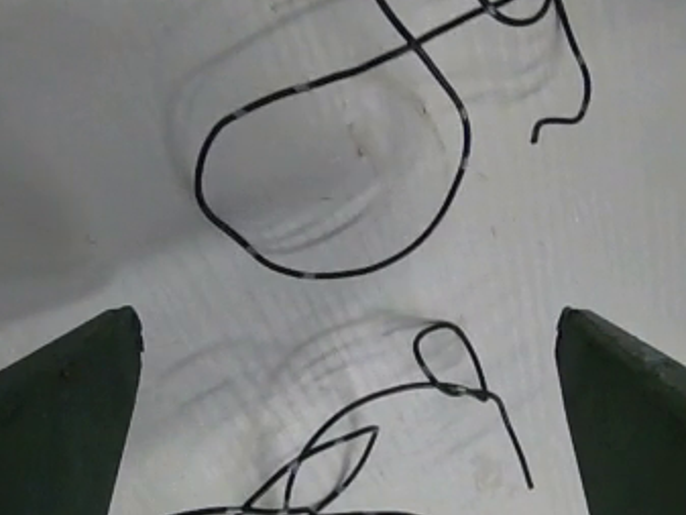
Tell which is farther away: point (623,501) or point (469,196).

point (469,196)

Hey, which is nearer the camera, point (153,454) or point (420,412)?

point (153,454)

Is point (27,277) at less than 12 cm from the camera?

No

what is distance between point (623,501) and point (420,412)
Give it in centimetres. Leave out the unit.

10.2

